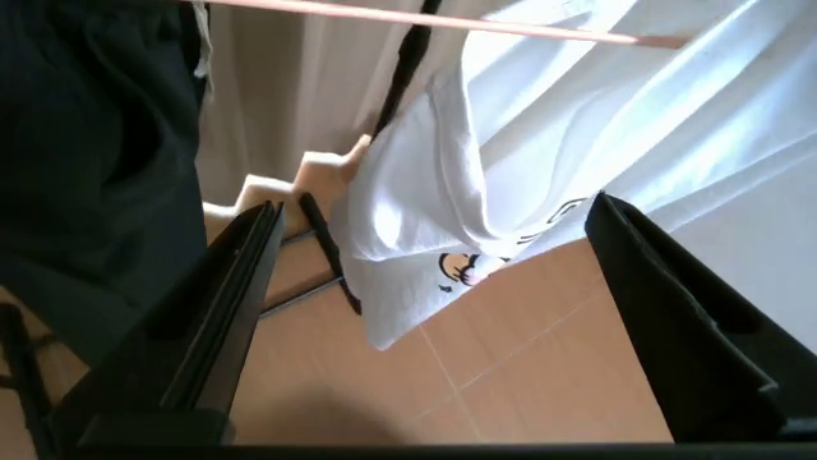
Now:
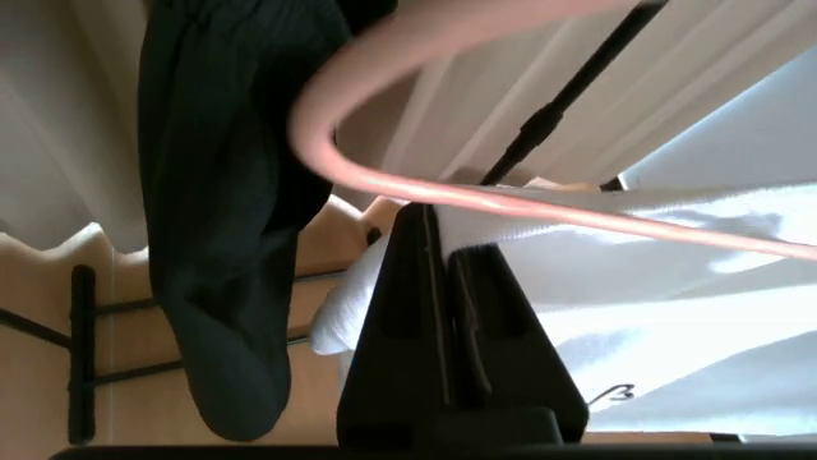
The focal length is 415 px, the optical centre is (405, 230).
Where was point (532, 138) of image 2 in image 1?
[412, 58]
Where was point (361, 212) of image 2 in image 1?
[291, 183]
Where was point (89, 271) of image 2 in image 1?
[14, 309]
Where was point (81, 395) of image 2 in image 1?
[43, 431]
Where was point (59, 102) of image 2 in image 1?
out of view
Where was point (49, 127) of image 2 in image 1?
out of view
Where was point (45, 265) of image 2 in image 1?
out of view
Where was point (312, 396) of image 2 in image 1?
[283, 366]
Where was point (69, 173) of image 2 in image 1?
out of view
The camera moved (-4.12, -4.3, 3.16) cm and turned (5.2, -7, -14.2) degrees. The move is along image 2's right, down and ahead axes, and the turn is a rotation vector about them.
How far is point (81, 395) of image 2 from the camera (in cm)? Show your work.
Match in image 1: (43, 431)
Lens distortion: small
Corrected for the turn = (43, 431) rotated by (-5.2, 7, 14.2) degrees = (74, 371)
Disparity in y = 371 - 395 = -24 px
Pixels from centre = 371 - 230 = 141 px
Depth = (focal length × move down - pixels from centre × move ahead) / disparity = (415 × (-4.3) - 141 × 3.16) / (-24) = (-1784.5 - 445.56) / (-24) = -2230.06 / (-24) = 92.9 cm
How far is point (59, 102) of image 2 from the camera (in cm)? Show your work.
Match in image 1: out of view, so can't triangulate
Depth ≈ 60.4 cm
